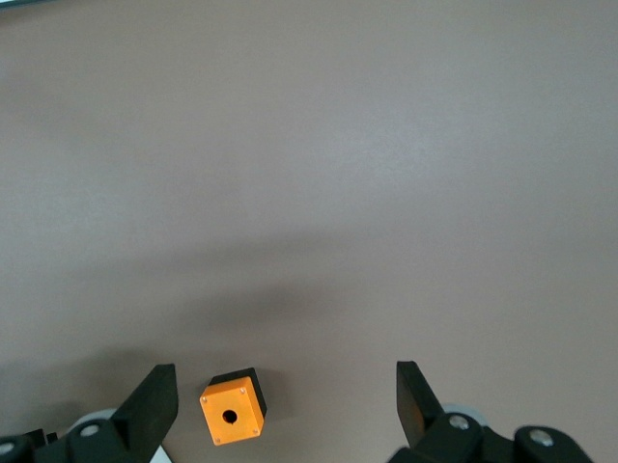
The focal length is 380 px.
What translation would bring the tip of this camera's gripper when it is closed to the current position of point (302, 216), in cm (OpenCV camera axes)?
(-0.2, -8.4, 39.8)

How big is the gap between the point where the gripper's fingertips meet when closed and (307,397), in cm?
47.7

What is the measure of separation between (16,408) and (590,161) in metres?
0.985

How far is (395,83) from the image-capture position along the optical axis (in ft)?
1.744

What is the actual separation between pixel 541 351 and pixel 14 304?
83.8cm

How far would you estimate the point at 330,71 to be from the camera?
0.535 meters

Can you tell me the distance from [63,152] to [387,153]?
0.494 metres

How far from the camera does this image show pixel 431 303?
1.857 feet

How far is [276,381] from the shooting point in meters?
0.594

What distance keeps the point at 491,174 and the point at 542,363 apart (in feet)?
0.989

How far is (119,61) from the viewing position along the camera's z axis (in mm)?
549

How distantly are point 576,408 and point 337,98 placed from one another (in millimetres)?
597

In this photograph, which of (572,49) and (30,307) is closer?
(572,49)

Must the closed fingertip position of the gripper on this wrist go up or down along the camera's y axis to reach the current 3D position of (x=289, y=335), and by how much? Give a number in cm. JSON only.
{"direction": "down", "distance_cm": 10.0}

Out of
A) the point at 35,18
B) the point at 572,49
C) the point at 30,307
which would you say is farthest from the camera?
the point at 30,307

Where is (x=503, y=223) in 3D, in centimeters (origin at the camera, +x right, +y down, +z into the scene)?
(28.2, -1.4, 54.6)

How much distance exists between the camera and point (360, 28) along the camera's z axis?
0.525 m

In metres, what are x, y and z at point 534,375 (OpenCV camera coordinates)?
(0.343, 0.220, 0.570)

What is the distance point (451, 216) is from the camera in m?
0.550

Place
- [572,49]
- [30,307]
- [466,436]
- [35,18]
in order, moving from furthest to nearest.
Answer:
[30,307] > [35,18] > [572,49] > [466,436]

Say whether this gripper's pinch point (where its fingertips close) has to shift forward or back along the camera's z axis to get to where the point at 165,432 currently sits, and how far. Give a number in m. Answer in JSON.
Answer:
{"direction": "back", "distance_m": 0.027}

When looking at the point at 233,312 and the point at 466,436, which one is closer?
the point at 466,436

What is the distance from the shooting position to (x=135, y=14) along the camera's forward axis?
53.9 centimetres

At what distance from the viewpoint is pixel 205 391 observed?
1.831ft

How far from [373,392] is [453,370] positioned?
0.422ft

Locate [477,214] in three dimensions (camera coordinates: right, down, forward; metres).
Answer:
(0.244, -0.027, 0.547)

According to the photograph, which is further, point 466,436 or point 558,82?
point 558,82
